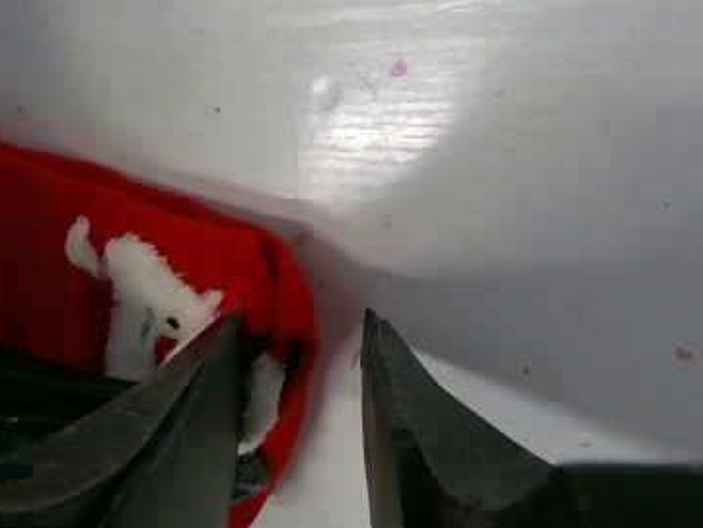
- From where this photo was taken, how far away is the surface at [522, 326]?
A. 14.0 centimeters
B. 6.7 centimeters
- A
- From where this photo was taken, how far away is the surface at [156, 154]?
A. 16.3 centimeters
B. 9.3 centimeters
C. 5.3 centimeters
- A
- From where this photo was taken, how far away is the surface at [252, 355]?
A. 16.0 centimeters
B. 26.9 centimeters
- A
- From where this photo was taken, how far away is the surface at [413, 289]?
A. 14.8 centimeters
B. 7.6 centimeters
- A
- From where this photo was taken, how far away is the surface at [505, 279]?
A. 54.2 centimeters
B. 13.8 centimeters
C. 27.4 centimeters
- B
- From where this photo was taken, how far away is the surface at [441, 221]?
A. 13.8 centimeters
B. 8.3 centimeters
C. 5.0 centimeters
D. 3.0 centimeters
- A
